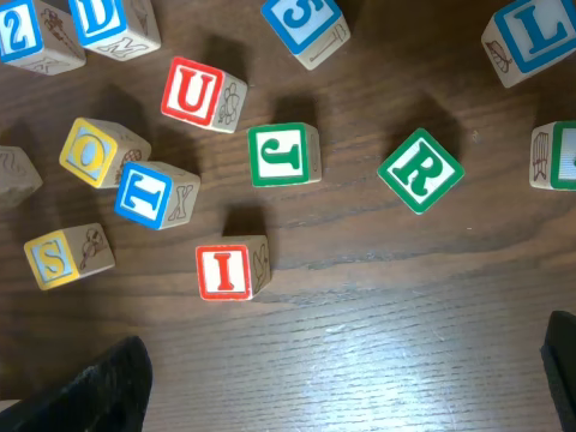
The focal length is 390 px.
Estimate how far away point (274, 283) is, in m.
0.233
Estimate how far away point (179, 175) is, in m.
0.215
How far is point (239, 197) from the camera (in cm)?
23.1
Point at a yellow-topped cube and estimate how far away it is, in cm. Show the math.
Pixel: (103, 145)
Endpoints: (84, 180), (121, 125)
Span in the image = √((121 − 84)² + (180 − 125)²) = 66 px
Physical span ≈ 3.8 cm
Depth = focal length × physical span / span in the image = 390 × 3.8 / 66 = 22.5 cm
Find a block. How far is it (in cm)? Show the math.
Pixel: (285, 150)
Endpoints: (250, 157), (319, 152)
Span in the image = √((319 − 250)² + (157 − 152)²) = 69 px
Physical span ≈ 3.5 cm
Depth = focal length × physical span / span in the image = 390 × 3.5 / 69 = 19.8 cm
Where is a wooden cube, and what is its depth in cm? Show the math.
Pixel: (232, 262)
Endpoints: (198, 271), (270, 266)
Span in the image = √((270 − 198)² + (271 − 266)²) = 72 px
Physical span ≈ 3.9 cm
Depth = focal length × physical span / span in the image = 390 × 3.9 / 72 = 21.1 cm
